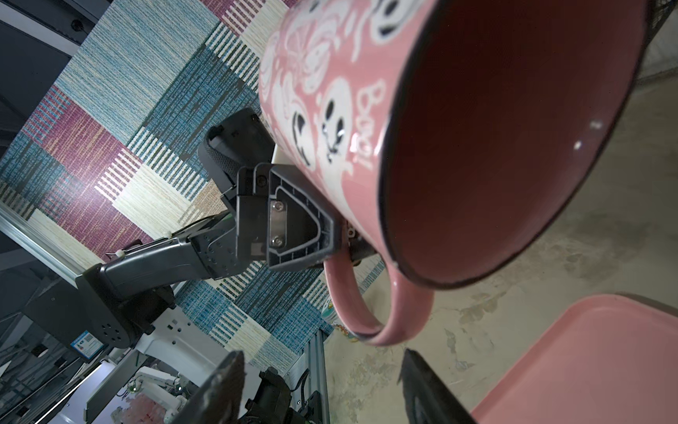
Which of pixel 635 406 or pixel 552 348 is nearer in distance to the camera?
pixel 635 406

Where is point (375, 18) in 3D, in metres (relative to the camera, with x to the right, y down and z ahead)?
(0.007, -0.038, 0.056)

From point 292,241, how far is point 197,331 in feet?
1.19

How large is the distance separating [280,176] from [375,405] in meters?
0.41

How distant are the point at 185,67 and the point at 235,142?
1.940 ft

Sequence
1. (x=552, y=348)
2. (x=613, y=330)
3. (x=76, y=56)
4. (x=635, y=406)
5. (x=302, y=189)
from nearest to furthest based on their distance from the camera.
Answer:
(x=302, y=189), (x=635, y=406), (x=613, y=330), (x=552, y=348), (x=76, y=56)

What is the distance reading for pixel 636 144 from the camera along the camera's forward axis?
0.36 metres

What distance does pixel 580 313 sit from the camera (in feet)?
0.91

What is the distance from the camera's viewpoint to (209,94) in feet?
2.20

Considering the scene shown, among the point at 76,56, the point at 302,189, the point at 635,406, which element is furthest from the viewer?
the point at 76,56

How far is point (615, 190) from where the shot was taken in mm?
341

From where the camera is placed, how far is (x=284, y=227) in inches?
6.78

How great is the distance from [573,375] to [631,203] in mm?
199

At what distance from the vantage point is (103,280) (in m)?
0.34

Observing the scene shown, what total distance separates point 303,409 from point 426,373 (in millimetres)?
586

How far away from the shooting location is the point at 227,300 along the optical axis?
738 mm

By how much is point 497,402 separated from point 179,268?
0.38 m

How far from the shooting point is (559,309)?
30.2 cm

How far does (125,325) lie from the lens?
353 mm

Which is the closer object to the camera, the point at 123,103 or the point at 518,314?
the point at 518,314

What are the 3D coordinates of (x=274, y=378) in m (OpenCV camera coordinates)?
(-0.118, 0.278, 0.464)

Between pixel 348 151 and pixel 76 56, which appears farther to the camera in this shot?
pixel 76 56

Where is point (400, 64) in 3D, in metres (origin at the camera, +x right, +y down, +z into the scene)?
(0.011, -0.025, 0.048)
